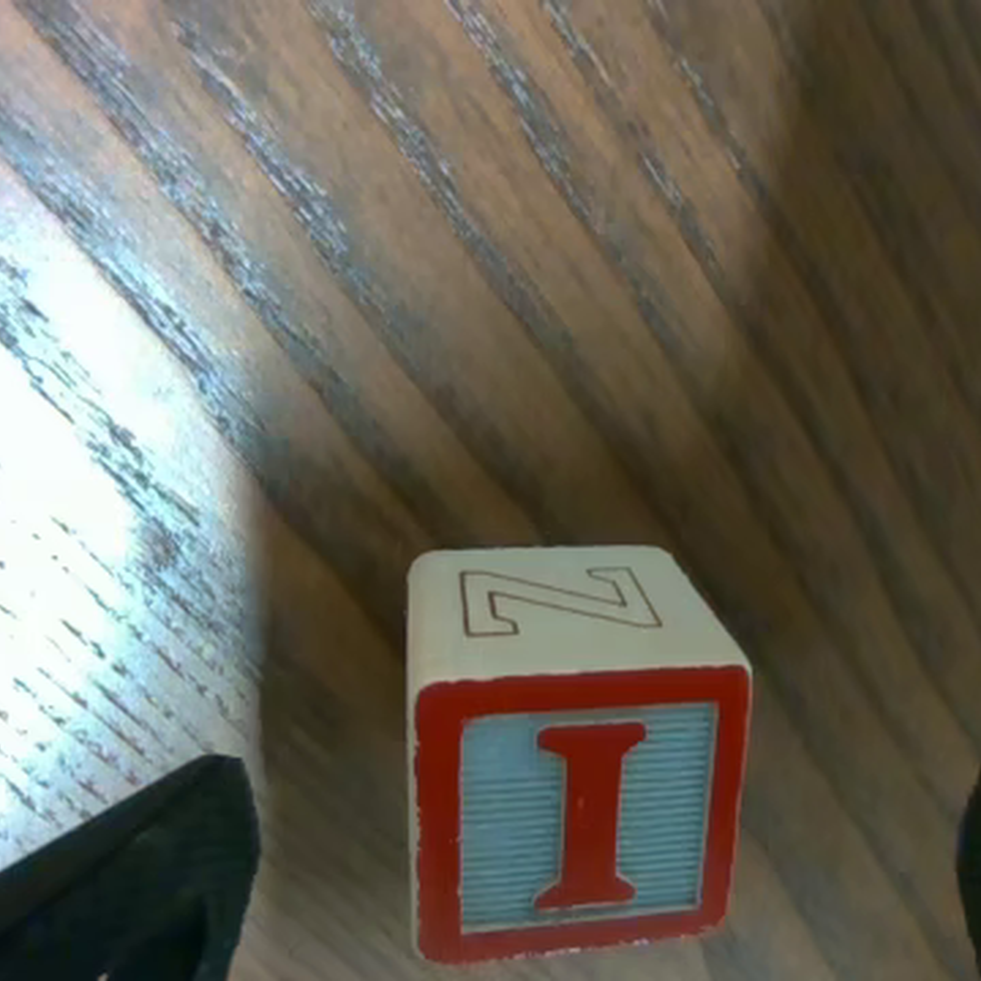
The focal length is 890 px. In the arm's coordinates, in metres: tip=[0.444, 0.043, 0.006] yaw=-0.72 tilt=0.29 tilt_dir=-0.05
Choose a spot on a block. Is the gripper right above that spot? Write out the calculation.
Block: at (579, 671)
Spot straight below the gripper: (592, 803)
Gap right in the picture ≈ -0.004 m
Gap up in the picture ≈ 0.023 m
Picture right, in the arm's axes = (cos(yaw), sin(yaw)) = (cos(-0.72), sin(-0.72)) = (0.752, -0.659)
Picture up, in the arm's axes = (-sin(yaw), cos(yaw)) = (0.659, 0.752)
Move = gap right × picture right + gap up × picture up = -0.004 × (0.752, -0.659) + 0.023 × (0.659, 0.752) = (0.012, 0.020) m
New position = tip + move = (0.444, 0.043) + (0.012, 0.020) = (0.456, 0.063) m
Distance to move = √(0.012² + 0.020²) = 0.023 m
Lined up (within 0.02 m)? 0.023 ≥ 0.02, so no
